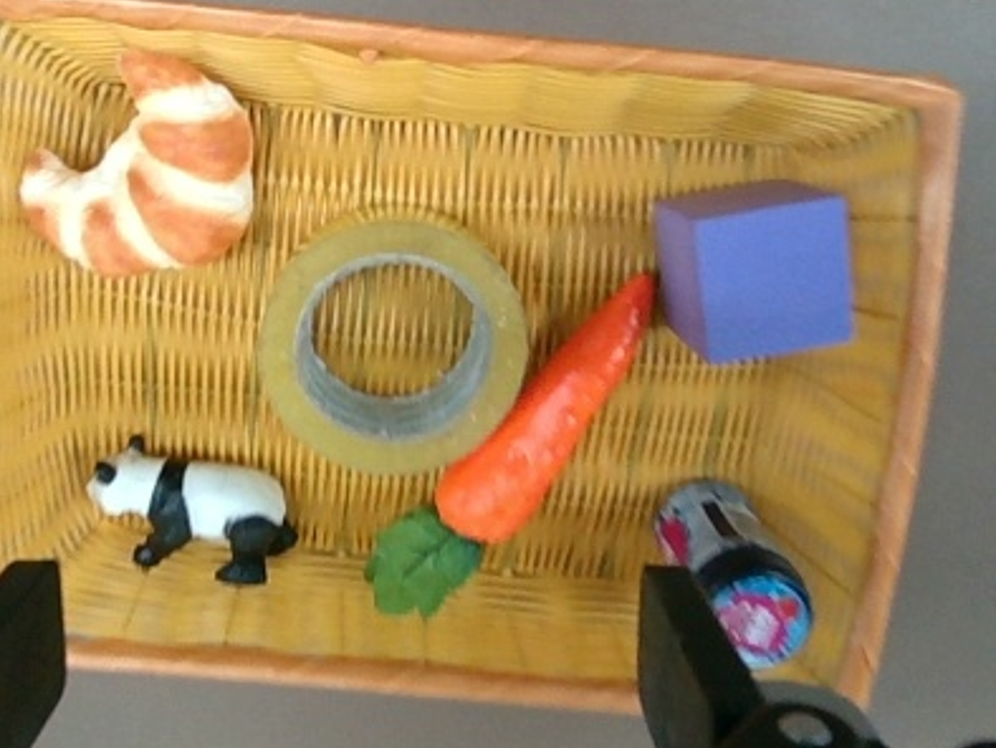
Question: What's the sideways correction so the jaws line up with the tray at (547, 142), in millimetres? Reply in plain English.
Answer: I'd say 70 mm to the right.

Question: How far back from the lens is the tape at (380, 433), in millimetres? Reply in plain English.
Answer: 419 mm or so.

Question: Is the toy croissant within a radius of 100 mm around the gripper fingertips? (Y/N)
Answer: N.

Question: wrist cam: the tray above or below the jaws' center line, how far
Give it in millimetres. Reply in plain English.
Answer: Just 87 mm up.

Question: How far does the TCP still need to travel forward to reach the level of the tray, in millimetres? Reply in plain English.
Answer: 287 mm from the fingertips.

